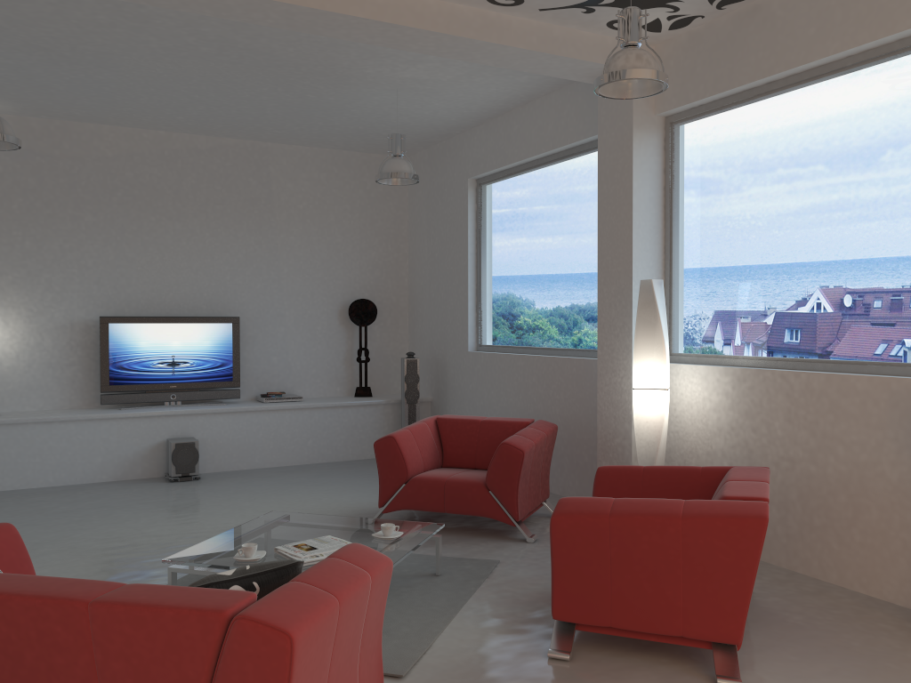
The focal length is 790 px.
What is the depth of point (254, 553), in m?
3.982
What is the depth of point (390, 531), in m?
4.378
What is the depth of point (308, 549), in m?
4.096
